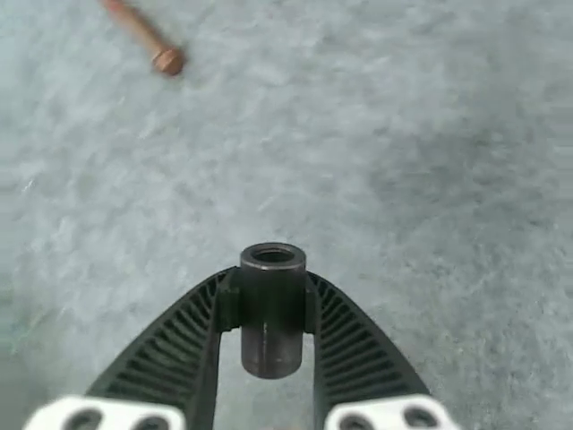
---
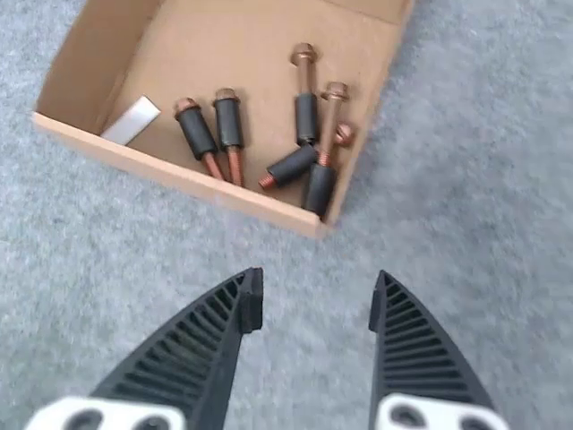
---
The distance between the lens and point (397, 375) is 9 cm.
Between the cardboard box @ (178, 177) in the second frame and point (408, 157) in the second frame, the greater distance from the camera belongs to point (408, 157) in the second frame.
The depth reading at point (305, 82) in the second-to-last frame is 25 cm.
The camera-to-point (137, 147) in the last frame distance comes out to 30 cm.
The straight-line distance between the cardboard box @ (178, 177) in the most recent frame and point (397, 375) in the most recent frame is 18 cm.
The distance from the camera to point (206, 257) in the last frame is 29 cm.
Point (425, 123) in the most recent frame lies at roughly 30 cm from the camera.
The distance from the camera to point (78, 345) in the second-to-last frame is 26 cm.
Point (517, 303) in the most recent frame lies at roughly 27 cm from the camera.
